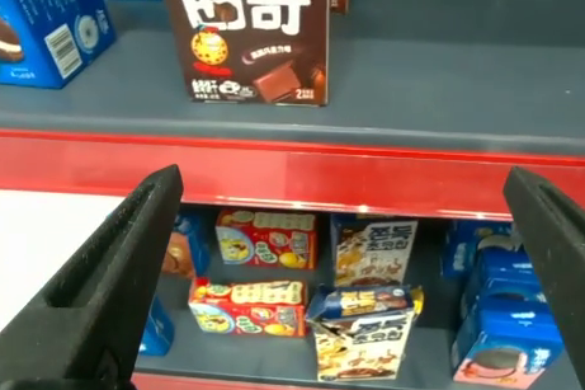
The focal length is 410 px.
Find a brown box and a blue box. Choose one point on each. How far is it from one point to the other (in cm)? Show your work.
Brown box: pixel (250, 14), depth ~ 21.5 cm
Blue box: pixel (10, 27), depth ~ 24.1 cm
Offset across the image ~ 14.6 cm
Depth offset = 24.1 - 21.5 = 2.6 cm
Distance = sqrt(offset across the image**2 + depth offset**2) = sqrt(14.6**2 + 2.6**2) = 14.8 cm
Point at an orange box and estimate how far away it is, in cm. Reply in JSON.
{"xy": [248, 308], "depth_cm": 50.7}
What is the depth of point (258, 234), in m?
0.59
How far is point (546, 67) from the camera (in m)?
0.29
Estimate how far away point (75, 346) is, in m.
0.07
